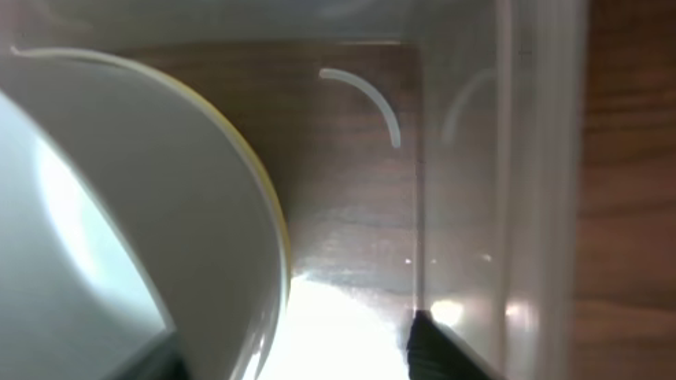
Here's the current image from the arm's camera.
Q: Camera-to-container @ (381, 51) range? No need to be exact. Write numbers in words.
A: fifteen centimetres
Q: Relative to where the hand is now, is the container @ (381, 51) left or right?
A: right
